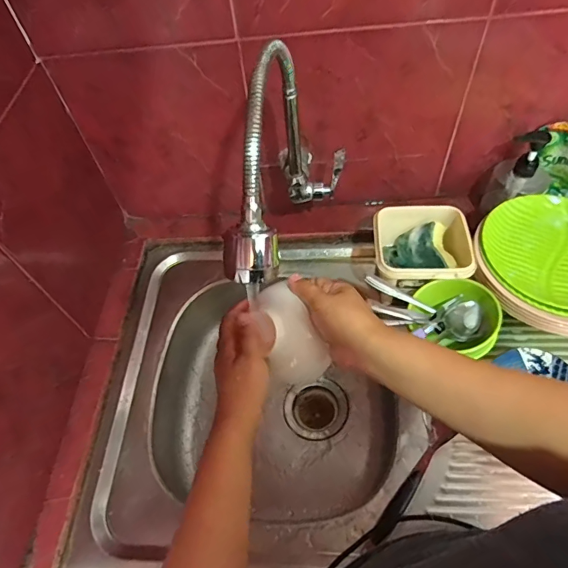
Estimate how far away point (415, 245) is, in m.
0.645
